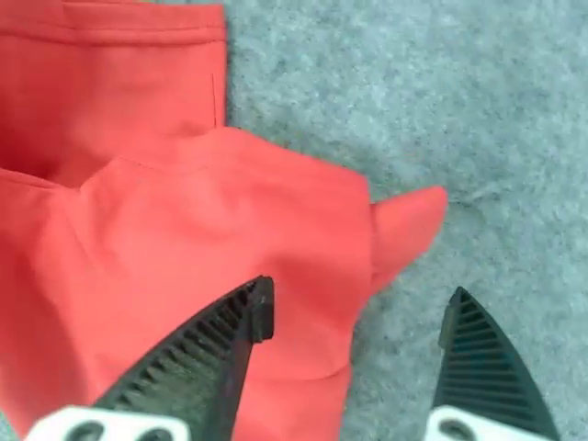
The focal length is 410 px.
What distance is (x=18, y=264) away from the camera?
0.171 metres

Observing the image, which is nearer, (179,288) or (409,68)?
(179,288)

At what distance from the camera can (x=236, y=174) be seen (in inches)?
6.71

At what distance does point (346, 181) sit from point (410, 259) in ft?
0.179

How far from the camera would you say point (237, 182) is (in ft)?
0.556

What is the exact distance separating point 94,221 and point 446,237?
16.6cm

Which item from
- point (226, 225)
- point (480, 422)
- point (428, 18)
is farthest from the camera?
point (428, 18)

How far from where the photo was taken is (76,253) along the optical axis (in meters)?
0.177

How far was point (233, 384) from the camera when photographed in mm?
98

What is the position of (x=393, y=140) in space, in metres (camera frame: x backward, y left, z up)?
(-0.208, -0.046, 0.041)

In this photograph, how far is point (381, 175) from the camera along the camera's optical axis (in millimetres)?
208

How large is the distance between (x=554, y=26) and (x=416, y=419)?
0.215 meters

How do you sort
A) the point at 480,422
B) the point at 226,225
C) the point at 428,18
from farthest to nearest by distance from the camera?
the point at 428,18, the point at 226,225, the point at 480,422

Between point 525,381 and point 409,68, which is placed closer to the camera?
point 525,381

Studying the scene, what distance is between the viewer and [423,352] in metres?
0.216

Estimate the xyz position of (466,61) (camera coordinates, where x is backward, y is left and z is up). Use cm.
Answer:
(-20.9, -8.3, 8.0)

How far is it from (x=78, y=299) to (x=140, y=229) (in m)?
0.042

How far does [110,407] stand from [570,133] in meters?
0.237

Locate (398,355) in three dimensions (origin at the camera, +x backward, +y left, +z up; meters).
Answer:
(-0.215, -0.050, -0.069)

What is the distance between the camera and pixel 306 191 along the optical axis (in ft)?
0.568

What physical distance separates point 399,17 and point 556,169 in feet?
0.369

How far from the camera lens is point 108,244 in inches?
6.83

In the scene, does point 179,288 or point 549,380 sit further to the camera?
point 549,380
